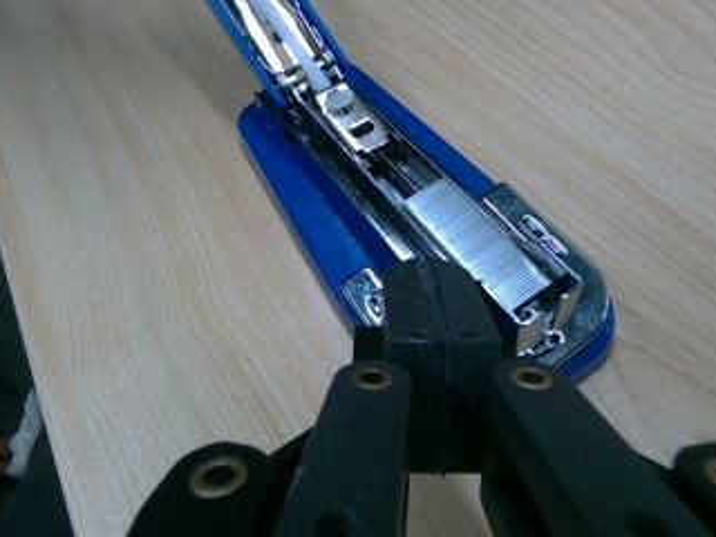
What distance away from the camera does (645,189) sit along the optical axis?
140 mm

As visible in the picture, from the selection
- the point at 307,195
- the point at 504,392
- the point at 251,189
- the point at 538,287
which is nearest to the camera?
the point at 504,392

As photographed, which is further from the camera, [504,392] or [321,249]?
[321,249]

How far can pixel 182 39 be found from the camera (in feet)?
0.716

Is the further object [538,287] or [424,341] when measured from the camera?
[538,287]

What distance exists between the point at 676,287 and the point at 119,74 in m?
0.224

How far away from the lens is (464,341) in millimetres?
68

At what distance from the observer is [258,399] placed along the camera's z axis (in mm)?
128

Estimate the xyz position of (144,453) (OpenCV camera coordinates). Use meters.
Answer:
(-0.054, 0.047, 0.126)

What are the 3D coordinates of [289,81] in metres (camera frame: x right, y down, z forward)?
(-0.020, -0.055, 0.144)

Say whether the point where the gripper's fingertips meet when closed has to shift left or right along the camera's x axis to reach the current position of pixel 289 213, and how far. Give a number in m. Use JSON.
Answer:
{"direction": "left", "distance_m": 0.034}

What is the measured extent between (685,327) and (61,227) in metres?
0.194

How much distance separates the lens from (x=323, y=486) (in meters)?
0.048

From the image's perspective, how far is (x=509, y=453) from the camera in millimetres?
59

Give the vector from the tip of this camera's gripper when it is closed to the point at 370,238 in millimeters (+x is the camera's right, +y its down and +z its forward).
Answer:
(-11, -14, 15)

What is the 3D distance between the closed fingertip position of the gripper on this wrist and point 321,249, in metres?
0.036

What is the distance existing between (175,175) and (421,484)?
13.3 centimetres

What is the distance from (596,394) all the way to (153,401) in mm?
114

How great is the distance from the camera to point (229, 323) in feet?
0.463

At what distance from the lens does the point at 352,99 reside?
5.36 inches

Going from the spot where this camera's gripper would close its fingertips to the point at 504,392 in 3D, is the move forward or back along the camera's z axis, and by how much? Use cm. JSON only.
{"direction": "back", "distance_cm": 5.0}

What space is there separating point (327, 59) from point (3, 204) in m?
0.131

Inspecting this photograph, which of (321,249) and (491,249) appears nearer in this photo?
(491,249)

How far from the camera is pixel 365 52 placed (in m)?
0.193

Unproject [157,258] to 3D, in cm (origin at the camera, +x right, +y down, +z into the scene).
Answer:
(-6.3, -0.3, 15.8)

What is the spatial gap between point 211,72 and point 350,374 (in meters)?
0.176

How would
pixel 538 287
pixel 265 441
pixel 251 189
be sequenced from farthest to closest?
1. pixel 251 189
2. pixel 265 441
3. pixel 538 287
